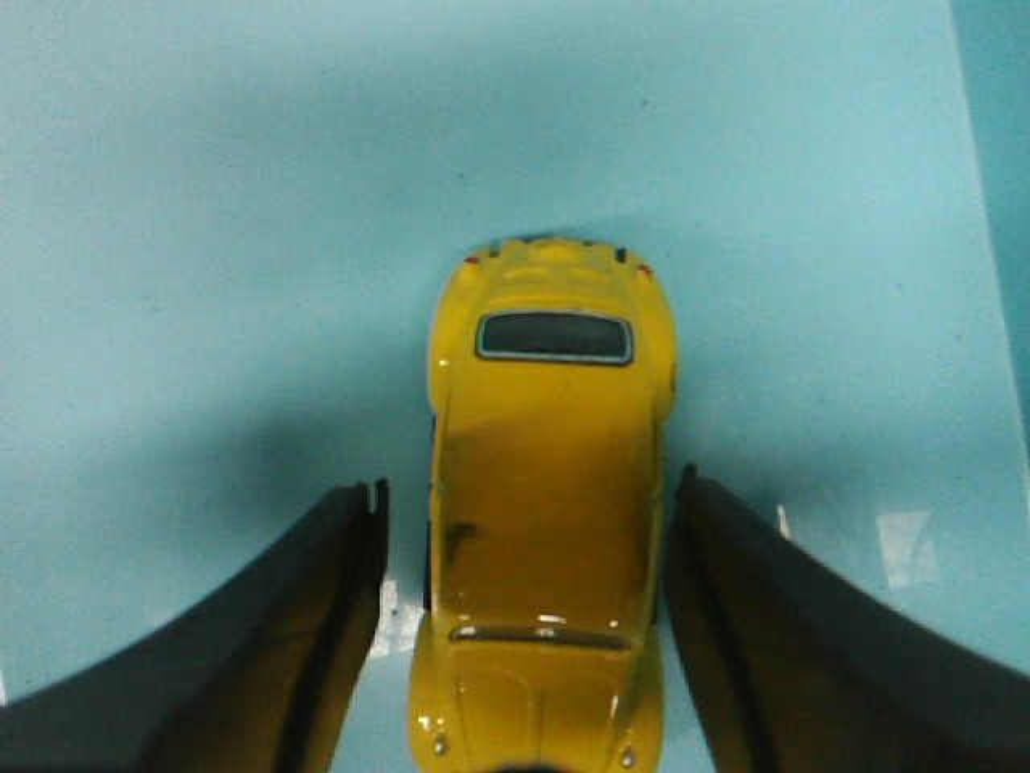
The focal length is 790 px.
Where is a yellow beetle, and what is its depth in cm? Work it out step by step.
Pixel: (538, 661)
Endpoints: (429, 503), (662, 511)
Size in pixels = sqrt((662 - 429)**2 + (511 - 503)**2) = 233 px
Real size ~ 3.9 cm
Depth = focal length * real size / size in pixels = 790 * 3.9 / 233 = 13.2 cm
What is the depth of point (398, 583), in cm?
16.9
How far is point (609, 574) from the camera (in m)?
0.126
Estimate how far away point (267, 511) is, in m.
0.170
